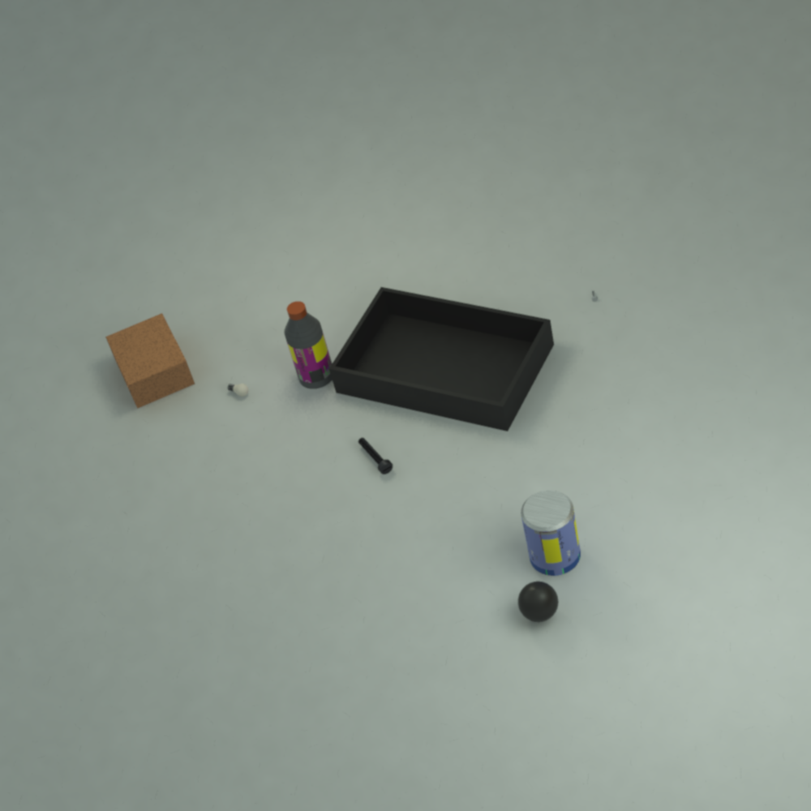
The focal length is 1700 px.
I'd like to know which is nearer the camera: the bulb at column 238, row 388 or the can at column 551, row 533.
can

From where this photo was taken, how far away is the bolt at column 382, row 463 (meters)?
2.60

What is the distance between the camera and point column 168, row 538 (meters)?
2.60

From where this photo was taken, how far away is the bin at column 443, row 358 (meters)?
2.76

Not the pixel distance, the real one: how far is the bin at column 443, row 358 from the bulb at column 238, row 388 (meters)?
0.34

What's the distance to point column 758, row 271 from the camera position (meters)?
2.78

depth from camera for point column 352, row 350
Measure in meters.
2.76

